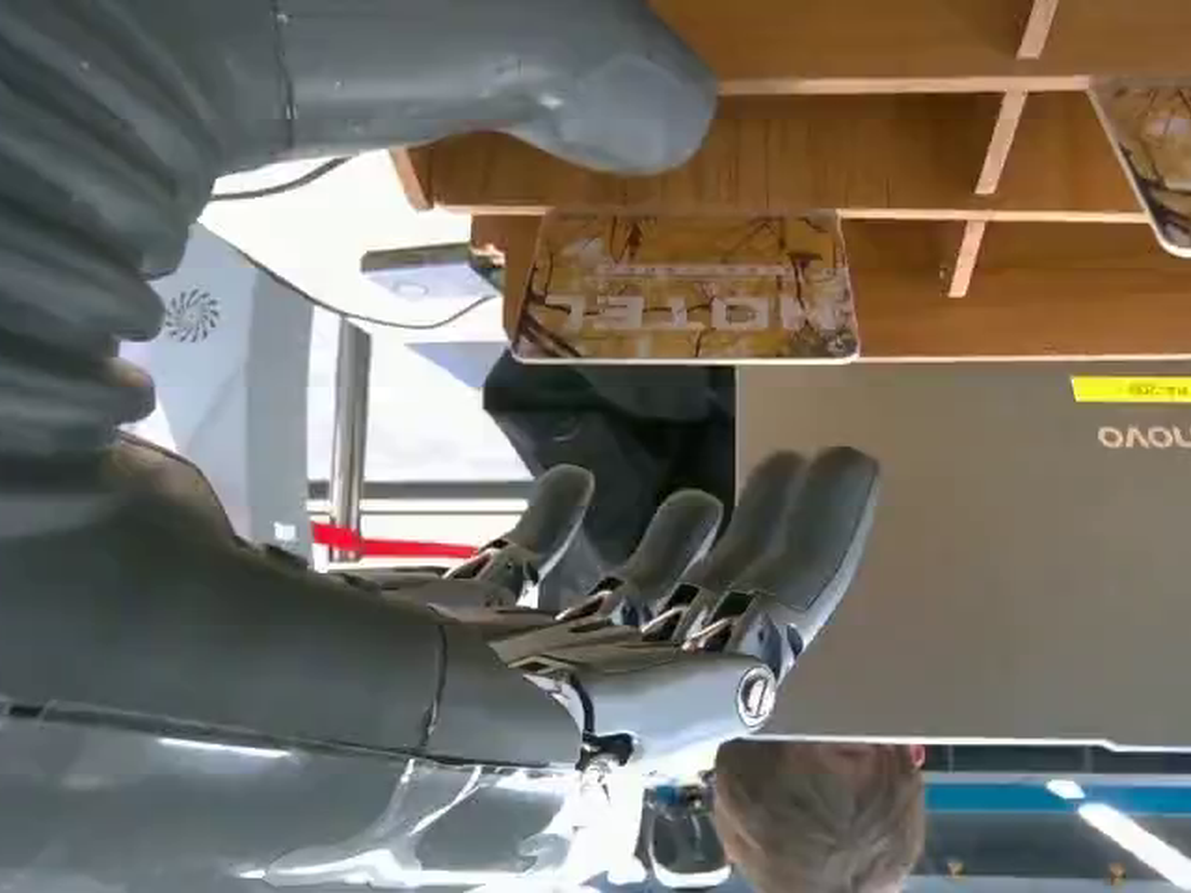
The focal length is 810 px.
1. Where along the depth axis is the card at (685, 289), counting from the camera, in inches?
5.4 inches
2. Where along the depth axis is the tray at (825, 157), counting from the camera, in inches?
5.9 inches
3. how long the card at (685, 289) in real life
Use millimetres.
55 millimetres
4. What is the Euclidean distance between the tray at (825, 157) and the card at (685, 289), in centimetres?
4.1 centimetres
